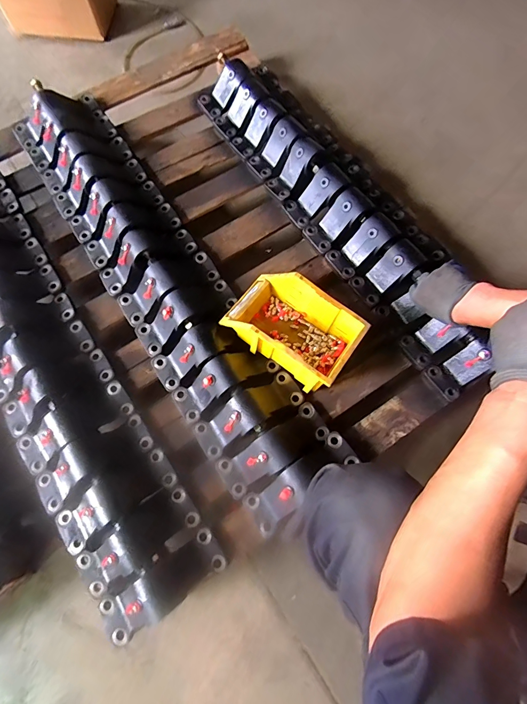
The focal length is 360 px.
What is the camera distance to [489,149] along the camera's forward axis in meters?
1.038

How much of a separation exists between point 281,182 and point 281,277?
310 millimetres

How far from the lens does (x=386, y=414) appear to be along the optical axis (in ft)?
2.371

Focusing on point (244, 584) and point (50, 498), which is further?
point (244, 584)

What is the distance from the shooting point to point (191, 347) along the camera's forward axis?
69.0 centimetres

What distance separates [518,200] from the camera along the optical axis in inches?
40.98

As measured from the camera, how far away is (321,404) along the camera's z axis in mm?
733

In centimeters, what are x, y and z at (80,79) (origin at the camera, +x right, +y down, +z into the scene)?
(-60.7, -90.5, 119.0)

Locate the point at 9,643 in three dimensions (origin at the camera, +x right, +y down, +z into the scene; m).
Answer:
(-0.515, 0.590, 0.726)

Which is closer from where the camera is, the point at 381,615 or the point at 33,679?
the point at 381,615

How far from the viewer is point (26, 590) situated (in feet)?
2.461

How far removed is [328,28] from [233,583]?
1601 mm

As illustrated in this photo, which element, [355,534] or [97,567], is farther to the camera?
[97,567]

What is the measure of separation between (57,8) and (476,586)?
1.706m

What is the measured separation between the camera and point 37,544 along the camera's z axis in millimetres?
791

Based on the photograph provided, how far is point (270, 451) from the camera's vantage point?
631 millimetres

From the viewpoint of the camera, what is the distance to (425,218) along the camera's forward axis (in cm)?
100.4

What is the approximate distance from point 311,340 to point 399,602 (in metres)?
0.530

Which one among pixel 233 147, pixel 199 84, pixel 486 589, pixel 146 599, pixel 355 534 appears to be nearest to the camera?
pixel 486 589

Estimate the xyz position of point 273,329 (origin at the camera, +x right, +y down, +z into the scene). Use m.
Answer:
(0.021, -0.048, 0.763)

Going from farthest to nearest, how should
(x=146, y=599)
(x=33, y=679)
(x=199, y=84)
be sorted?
(x=199, y=84) > (x=33, y=679) > (x=146, y=599)

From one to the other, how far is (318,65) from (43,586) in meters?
1.696

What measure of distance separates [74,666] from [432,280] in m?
1.021
